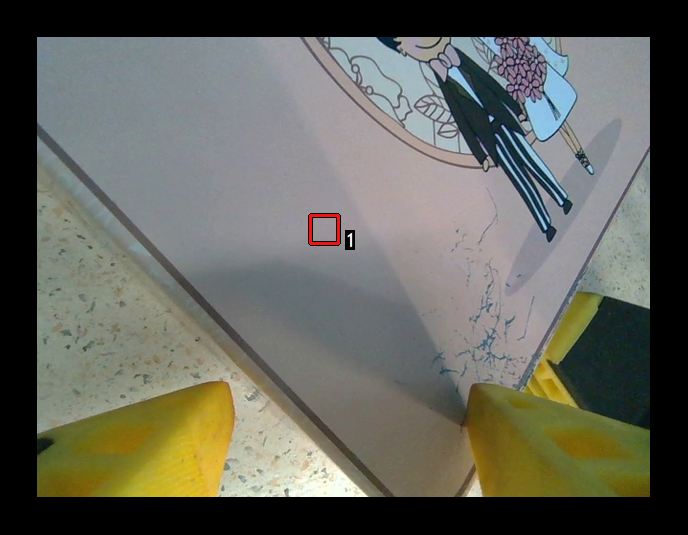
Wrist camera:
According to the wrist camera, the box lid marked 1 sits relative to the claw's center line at 42 mm up.
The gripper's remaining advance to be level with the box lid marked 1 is 11 mm.
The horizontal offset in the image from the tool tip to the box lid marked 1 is 6 mm left.
